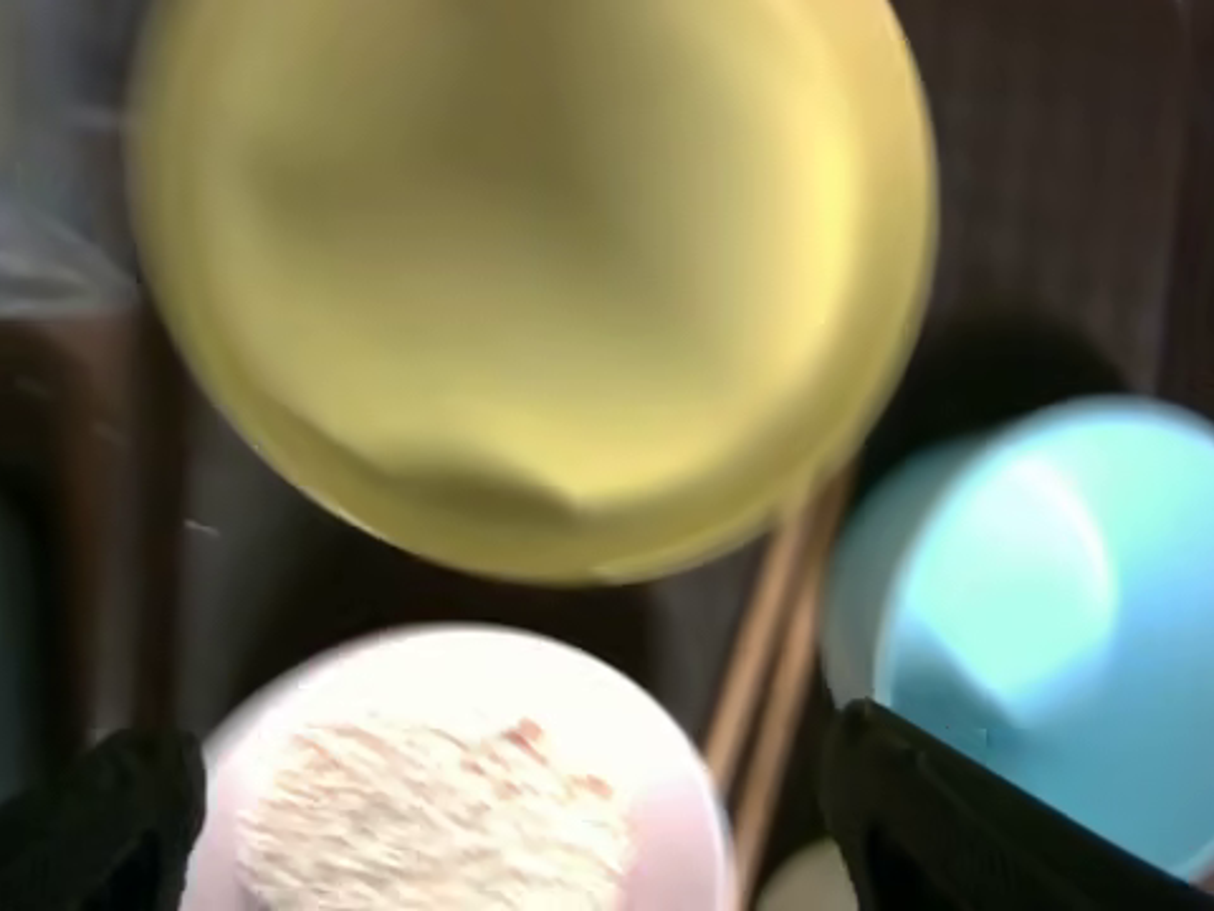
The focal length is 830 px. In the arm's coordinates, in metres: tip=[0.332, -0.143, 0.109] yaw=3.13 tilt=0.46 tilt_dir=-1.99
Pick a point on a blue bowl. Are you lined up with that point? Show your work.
Blue bowl: pixel (1071, 585)
Going straight down, the gripper lands at: (414, 574)
Error right in the picture ~ 0.188 m
Error up in the picture ~ -0.007 m
Picture right, in the arm's axes = (cos(yaw), sin(yaw)) = (cos(3.13), sin(3.13)) = (-1.000, 0.012)
Picture up, in the arm's axes = (-sin(yaw), cos(yaw)) = (-0.012, -1.000)
Move = error right * picture right + error up * picture up = 0.188 * (-1.000, 0.012) + (-0.007) * (-0.012, -1.000) = (-0.188, 0.009) m
New position = tip + move = (0.332, -0.143) + (-0.188, 0.009) = (0.144, -0.134) m
Distance to move = sqrt((-0.188)**2 + 0.009**2) = 0.188 m
Lined up (within 0.02 m)? 0.188 >= 0.02, so no
